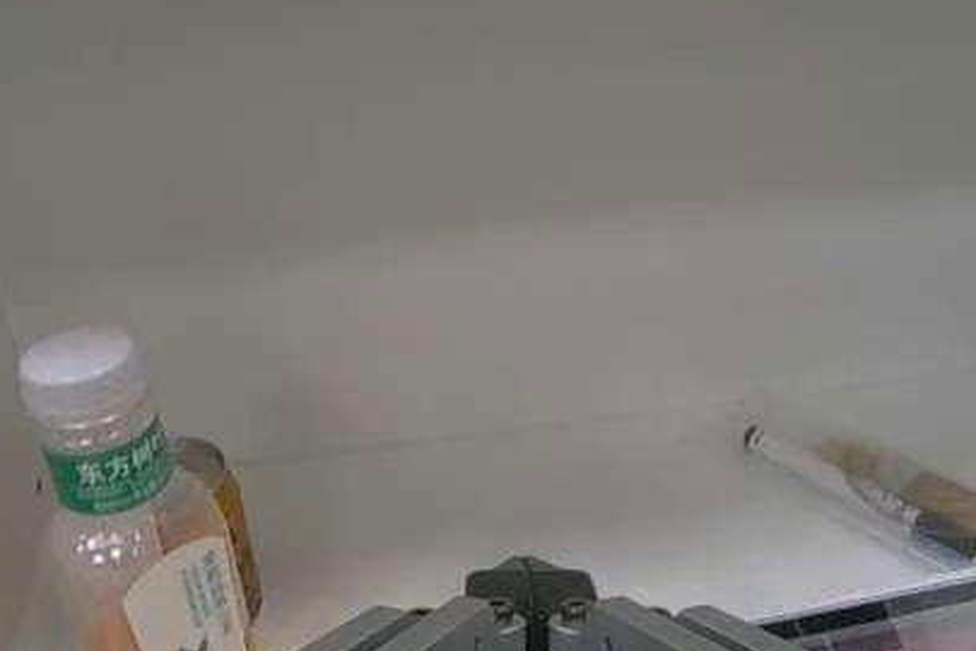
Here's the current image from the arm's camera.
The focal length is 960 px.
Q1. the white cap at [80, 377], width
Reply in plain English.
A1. 37 mm wide.

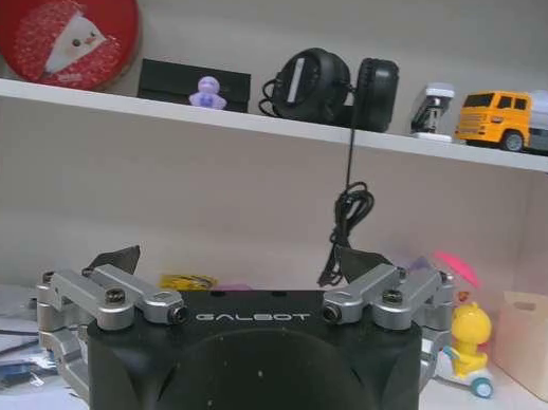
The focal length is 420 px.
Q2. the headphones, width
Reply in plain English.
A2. 84 mm wide.

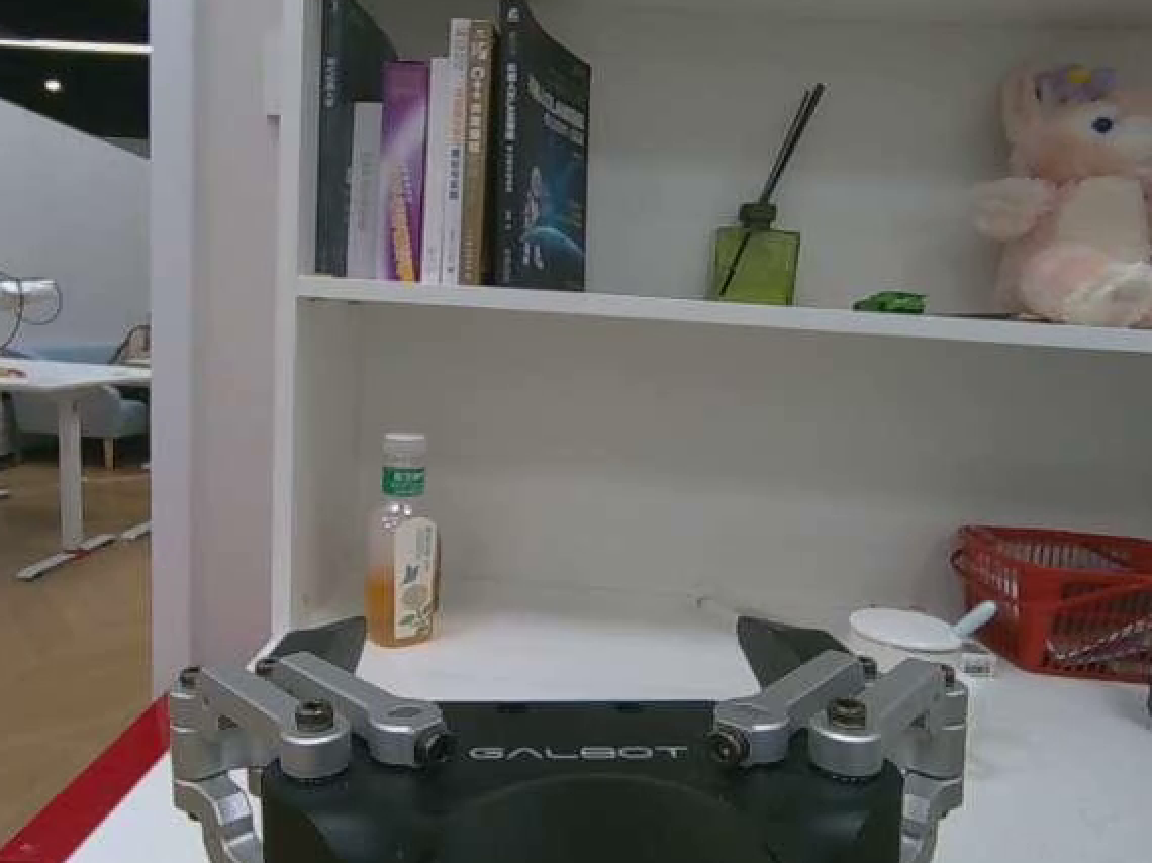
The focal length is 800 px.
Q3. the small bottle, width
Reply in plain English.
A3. 62 mm wide.

